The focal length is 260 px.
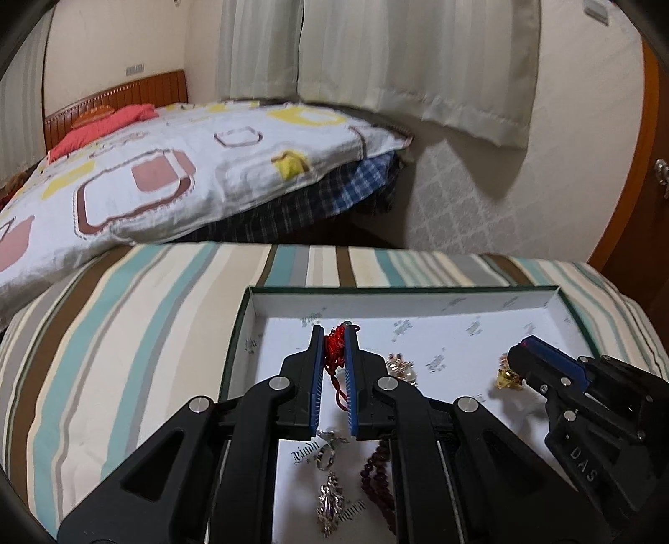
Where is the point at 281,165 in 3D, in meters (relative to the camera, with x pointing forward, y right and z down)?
(0.508, -0.112, -0.221)

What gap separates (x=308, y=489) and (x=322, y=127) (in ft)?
2.44

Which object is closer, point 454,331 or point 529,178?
point 454,331

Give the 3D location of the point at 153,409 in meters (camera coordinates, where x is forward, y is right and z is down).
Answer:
(0.132, -0.132, 0.102)

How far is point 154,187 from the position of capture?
37.3 centimetres

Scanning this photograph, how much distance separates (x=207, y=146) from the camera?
48.7cm

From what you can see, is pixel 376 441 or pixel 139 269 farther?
pixel 139 269

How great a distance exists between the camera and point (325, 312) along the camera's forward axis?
0.21 metres

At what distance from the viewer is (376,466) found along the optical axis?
0.399 ft

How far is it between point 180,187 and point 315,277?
1.085 feet

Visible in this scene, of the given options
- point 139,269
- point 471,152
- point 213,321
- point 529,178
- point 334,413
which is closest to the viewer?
point 334,413

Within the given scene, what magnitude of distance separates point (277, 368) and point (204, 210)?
1.133ft

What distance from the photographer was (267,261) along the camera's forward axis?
29.4 cm

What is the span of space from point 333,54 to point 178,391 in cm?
99.4

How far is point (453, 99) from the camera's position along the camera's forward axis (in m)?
0.56

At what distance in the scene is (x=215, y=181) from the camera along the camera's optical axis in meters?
0.43

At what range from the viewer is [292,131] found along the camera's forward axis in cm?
60.0
